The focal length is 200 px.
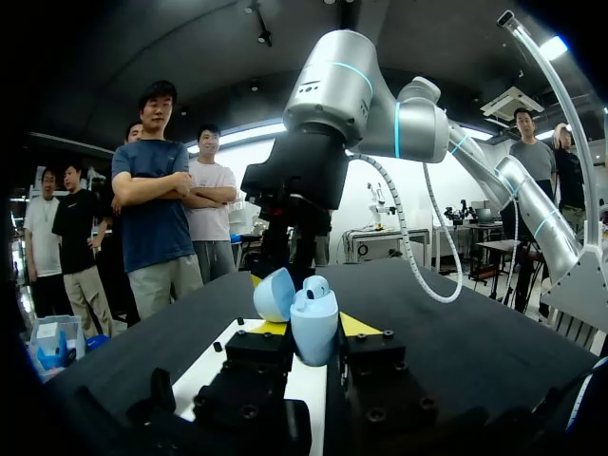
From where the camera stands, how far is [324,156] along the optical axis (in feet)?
0.552

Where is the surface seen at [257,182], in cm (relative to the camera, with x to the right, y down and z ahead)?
(-6.0, -5.7, 19.1)

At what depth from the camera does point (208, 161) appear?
1175 mm

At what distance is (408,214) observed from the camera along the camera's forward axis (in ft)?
9.650

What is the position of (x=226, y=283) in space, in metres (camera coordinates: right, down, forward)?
(-0.288, 0.141, 0.577)

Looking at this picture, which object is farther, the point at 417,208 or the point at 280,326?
the point at 417,208

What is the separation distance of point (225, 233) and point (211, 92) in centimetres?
296.2

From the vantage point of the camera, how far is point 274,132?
291.1 centimetres

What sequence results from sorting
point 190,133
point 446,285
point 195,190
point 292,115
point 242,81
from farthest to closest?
point 190,133
point 242,81
point 195,190
point 446,285
point 292,115

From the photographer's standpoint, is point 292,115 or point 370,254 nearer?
point 292,115

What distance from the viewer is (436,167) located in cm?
291.0

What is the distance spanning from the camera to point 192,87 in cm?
214.0

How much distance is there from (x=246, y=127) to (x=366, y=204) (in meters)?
2.266

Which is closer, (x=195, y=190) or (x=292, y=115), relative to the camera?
(x=292, y=115)

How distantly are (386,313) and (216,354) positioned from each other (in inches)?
10.62

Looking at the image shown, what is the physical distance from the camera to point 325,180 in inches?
6.84

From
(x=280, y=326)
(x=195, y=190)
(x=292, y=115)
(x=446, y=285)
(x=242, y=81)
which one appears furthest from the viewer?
(x=242, y=81)

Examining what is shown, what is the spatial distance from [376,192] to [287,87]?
7.597 ft

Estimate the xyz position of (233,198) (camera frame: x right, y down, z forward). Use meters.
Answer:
(-0.569, -0.276, 1.249)

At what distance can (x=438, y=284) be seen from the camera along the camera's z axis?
395 mm

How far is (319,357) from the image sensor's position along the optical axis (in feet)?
0.322

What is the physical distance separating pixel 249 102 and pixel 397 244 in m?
3.525

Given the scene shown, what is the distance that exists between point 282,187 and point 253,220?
3.256 m
